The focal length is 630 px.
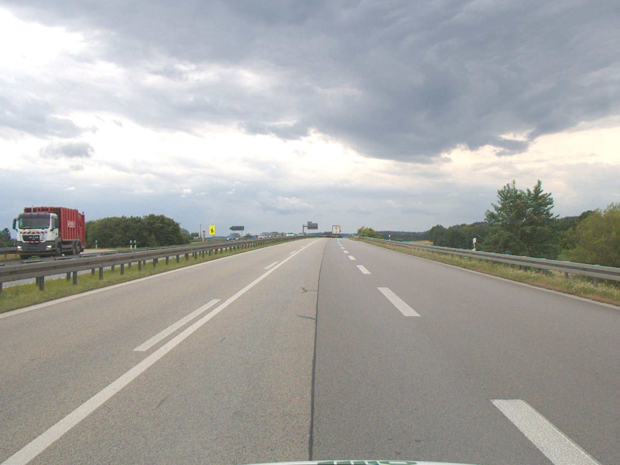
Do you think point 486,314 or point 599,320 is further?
point 486,314

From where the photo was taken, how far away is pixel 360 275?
70.3ft

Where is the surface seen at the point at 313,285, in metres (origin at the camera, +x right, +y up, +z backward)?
(0.11, -1.42, -17.57)

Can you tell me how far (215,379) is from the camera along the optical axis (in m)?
6.34

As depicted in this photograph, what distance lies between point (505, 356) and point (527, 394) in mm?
1818

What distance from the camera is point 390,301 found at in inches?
535

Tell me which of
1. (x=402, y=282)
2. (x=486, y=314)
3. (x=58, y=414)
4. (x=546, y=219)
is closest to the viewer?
(x=58, y=414)

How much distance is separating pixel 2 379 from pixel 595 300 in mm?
12345

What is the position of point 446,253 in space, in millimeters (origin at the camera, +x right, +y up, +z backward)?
(8083, -1171, -36745)

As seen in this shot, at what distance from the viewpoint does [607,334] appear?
9.33 m

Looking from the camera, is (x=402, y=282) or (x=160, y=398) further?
(x=402, y=282)

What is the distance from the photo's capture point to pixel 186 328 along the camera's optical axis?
952cm

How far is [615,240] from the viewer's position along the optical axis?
24.0 m

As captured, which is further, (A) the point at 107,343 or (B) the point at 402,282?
(B) the point at 402,282

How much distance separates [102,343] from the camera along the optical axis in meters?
8.27

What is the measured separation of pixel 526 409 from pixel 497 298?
9.44 m

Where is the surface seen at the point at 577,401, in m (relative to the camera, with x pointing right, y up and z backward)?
(2.43, -1.46, -5.60)

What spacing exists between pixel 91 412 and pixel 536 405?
3.80 metres

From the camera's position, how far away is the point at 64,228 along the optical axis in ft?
151

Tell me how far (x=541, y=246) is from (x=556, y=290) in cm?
2700

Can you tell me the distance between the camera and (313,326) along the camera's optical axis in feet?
33.0

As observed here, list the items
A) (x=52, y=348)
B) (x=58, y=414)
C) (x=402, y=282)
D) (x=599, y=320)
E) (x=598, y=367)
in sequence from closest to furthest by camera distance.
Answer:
(x=58, y=414) → (x=598, y=367) → (x=52, y=348) → (x=599, y=320) → (x=402, y=282)

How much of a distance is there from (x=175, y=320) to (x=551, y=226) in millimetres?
37511
